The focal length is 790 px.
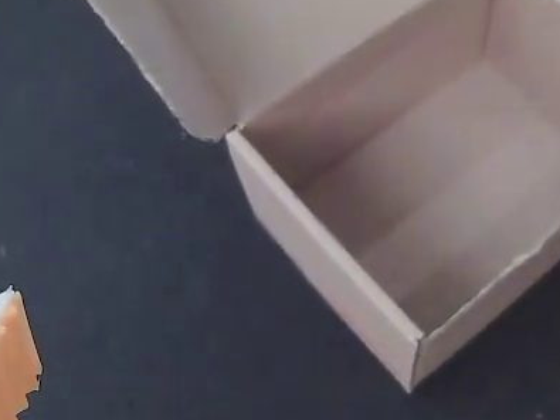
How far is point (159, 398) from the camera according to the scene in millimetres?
388

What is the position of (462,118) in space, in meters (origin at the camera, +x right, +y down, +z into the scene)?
(0.103, -0.052, 0.432)

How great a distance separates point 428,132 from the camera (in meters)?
0.430

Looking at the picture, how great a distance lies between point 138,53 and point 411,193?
7.99 inches

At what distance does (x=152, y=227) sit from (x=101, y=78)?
0.368 feet

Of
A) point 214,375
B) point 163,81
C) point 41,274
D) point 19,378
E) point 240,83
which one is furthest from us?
point 41,274

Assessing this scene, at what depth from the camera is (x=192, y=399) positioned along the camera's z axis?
0.386m

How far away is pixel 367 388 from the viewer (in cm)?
37.9

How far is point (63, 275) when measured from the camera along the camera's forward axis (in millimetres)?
423

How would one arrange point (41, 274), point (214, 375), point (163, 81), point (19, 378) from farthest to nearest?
point (41, 274)
point (214, 375)
point (163, 81)
point (19, 378)

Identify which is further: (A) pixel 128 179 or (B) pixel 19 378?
(A) pixel 128 179

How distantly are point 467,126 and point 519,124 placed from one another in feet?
0.102

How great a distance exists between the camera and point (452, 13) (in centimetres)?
38.6

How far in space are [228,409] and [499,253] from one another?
0.161m

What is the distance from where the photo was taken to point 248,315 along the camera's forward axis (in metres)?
0.402

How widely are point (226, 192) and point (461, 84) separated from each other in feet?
0.490

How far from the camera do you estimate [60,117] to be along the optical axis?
1.539 ft

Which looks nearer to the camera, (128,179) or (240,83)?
(240,83)

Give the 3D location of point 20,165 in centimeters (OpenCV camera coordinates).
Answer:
(-16.1, -2.6, 45.8)

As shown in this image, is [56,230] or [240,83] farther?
[56,230]

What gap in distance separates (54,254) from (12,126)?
9.8 centimetres

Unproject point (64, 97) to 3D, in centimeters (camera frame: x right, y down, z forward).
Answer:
(-13.8, -7.0, 47.5)

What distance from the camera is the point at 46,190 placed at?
1.468 ft
